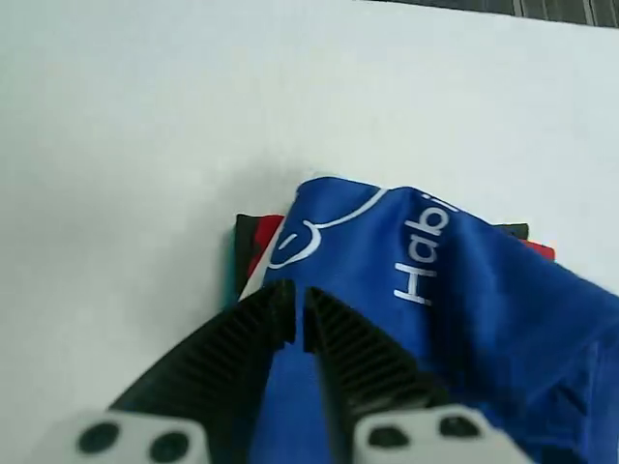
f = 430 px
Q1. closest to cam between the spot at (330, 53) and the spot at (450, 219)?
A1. spot at (450, 219)

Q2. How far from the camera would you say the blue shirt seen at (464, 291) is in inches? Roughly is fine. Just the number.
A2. 9

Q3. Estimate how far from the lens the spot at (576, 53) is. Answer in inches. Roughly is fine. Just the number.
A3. 13

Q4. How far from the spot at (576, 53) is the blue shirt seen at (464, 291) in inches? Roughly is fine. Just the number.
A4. 9

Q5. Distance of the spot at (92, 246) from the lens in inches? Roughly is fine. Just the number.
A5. 10

